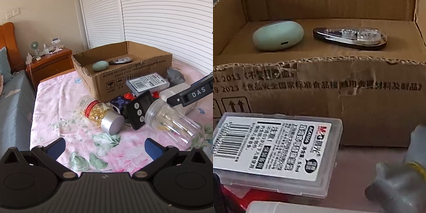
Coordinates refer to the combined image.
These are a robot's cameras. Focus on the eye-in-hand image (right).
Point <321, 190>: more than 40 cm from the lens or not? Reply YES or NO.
NO
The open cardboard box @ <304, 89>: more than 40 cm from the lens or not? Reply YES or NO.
NO
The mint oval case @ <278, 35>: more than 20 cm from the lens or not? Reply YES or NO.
YES
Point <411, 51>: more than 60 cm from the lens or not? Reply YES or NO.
NO
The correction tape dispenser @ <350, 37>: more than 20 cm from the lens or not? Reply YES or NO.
YES
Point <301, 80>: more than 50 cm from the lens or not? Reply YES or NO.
NO
